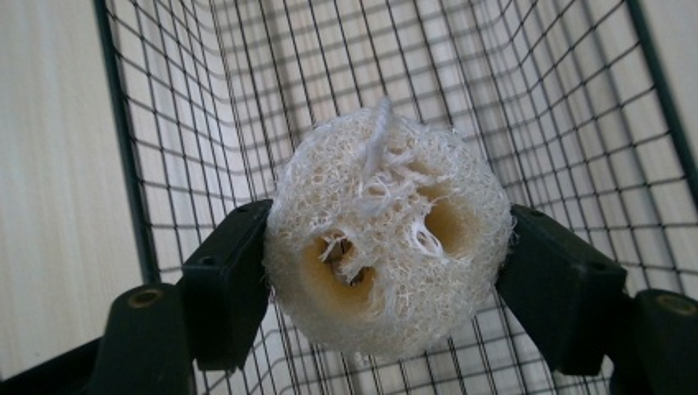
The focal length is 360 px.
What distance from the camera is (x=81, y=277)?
18.6cm

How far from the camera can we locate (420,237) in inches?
2.90

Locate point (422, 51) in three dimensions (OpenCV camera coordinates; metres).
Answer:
(0.036, -0.072, 0.176)

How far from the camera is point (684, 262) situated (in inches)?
6.18

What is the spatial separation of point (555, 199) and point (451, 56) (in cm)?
8.4

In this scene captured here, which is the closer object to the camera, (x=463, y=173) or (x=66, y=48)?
(x=463, y=173)

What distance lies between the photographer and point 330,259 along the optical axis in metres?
0.08

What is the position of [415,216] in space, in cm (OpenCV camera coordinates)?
(1.4, 0.4, 7.3)

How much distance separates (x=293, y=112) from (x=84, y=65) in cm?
12.2

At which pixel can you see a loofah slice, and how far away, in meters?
(384,231), 0.072 meters

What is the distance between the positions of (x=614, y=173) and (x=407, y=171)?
142 millimetres

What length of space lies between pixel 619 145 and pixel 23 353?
0.31 m

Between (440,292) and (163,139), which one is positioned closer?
(440,292)

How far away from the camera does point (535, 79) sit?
169 millimetres

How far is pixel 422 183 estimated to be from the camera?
0.07m

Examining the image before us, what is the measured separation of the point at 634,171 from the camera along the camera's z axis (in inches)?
6.32

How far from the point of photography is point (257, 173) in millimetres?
181
